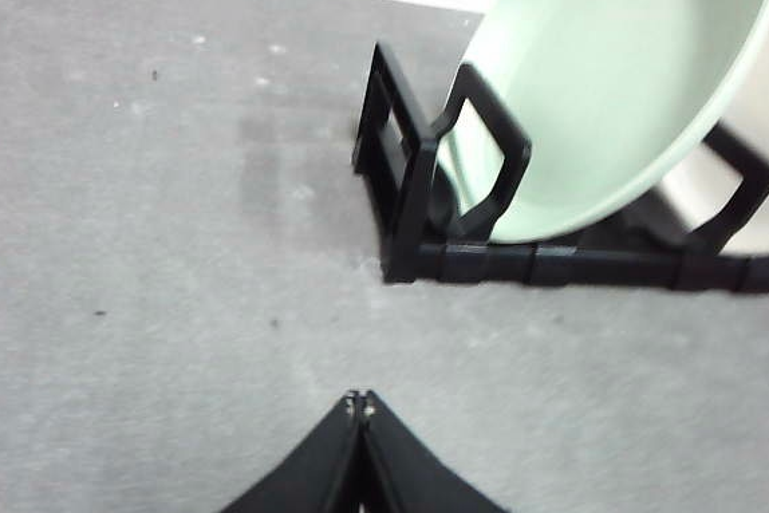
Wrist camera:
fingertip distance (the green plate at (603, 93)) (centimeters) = 26
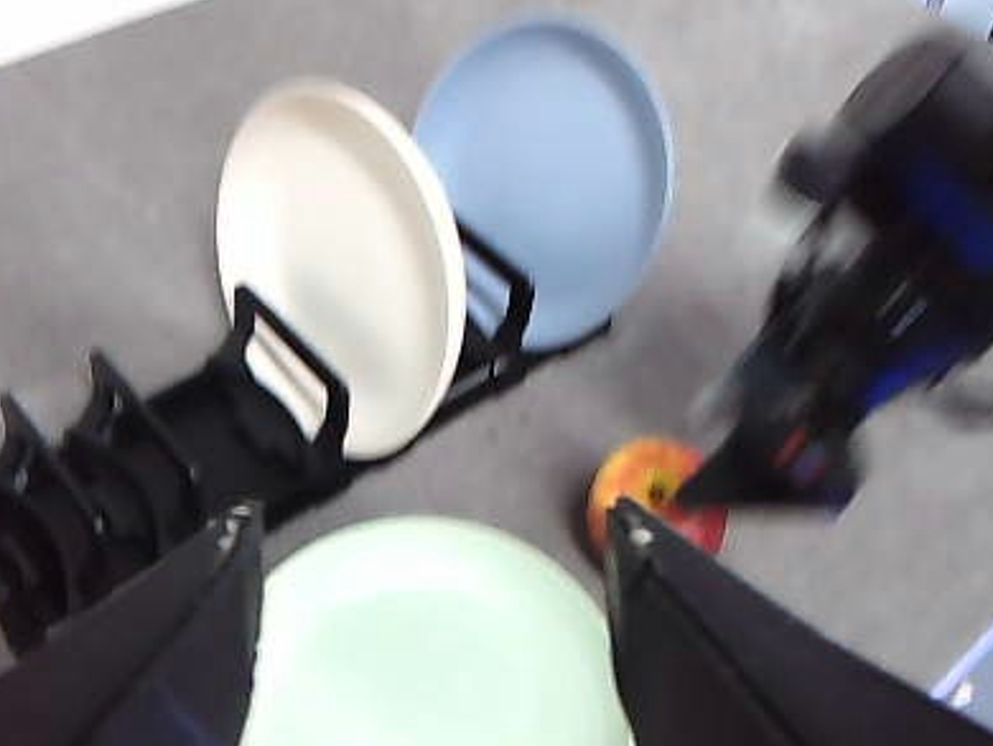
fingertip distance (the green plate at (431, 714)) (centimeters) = 45
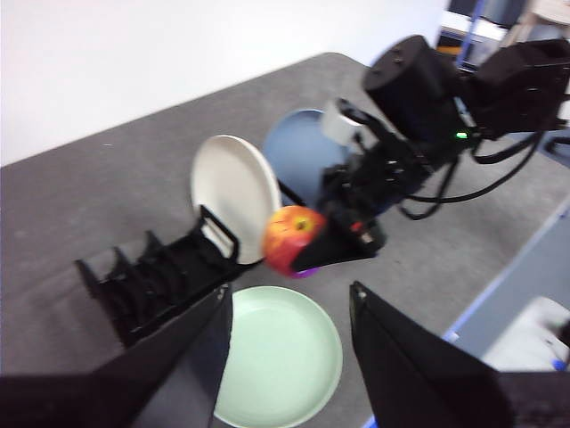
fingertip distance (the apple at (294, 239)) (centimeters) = 27
